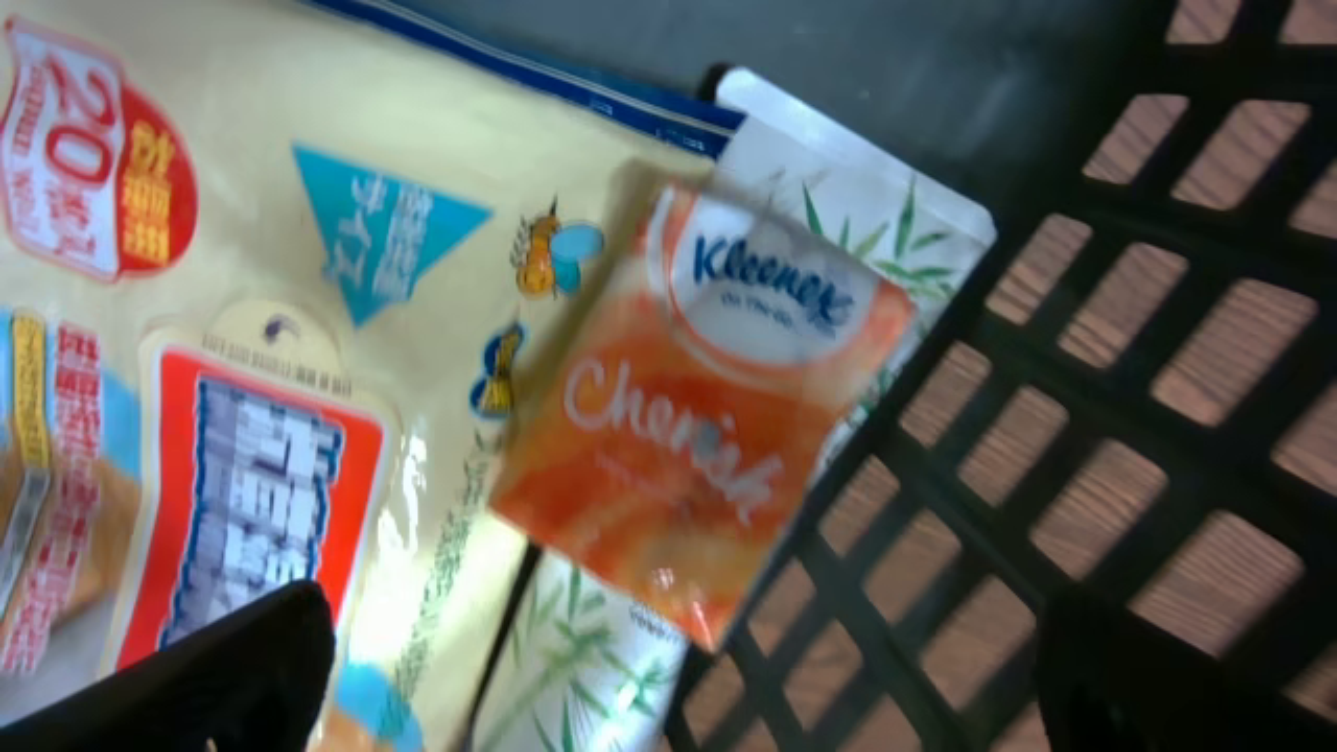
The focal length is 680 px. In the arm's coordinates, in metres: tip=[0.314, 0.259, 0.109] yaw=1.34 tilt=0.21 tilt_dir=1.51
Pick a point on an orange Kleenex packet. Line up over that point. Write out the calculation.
Orange Kleenex packet: at (711, 418)
Spot straight below the gripper: (630, 491)
Error right in the picture: about 0.014 m
Error up in the picture: about 0.014 m
Picture right, in the arm's axes = (cos(yaw), sin(yaw)) = (cos(1.34), sin(1.34)) = (0.229, 0.973)
Picture up, in the arm's axes = (-sin(yaw), cos(yaw)) = (-0.973, 0.229)
Move = error right * picture right + error up * picture up = 0.014 * (0.229, 0.973) + 0.014 * (-0.973, 0.229) = (-0.010, 0.017) m
Goal = tip + move = (0.314, 0.259) + (-0.010, 0.017) = (0.304, 0.276) m
Length of the move = sqrt((-0.010)^2 + 0.017^2) = 0.01972 m
Lined up before moving (within 0.02 m)? 0.01972 < 0.02, so yes
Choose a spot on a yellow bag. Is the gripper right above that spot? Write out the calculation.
Yellow bag: at (251, 418)
Spot straight below the gripper: (630, 491)
Error right in the picture: about -0.068 m
Error up in the picture: about 0.010 m
Picture right, in the arm's axes = (cos(yaw), sin(yaw)) = (cos(1.34), sin(1.34)) = (0.229, 0.973)
Picture up, in the arm's axes = (-sin(yaw), cos(yaw)) = (-0.973, 0.229)
Move = error right * picture right + error up * picture up = -0.068 * (0.229, 0.973) + 0.010 * (-0.973, 0.229) = (-0.025, -0.064) m
Goal = tip + move = (0.314, 0.259) + (-0.025, -0.064) = (0.289, 0.195) m
Length of the move = sqrt((-0.025)^2 + (-0.064)^2) = 0.069 m
Lined up (within 0.02 m)? 0.069 >= 0.02, so no
